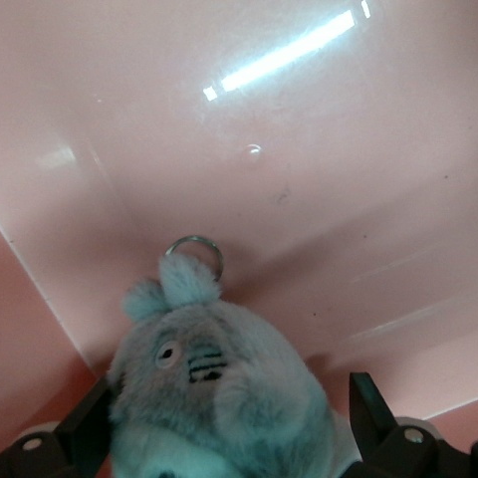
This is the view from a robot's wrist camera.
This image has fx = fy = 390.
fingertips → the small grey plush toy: 6.1 cm
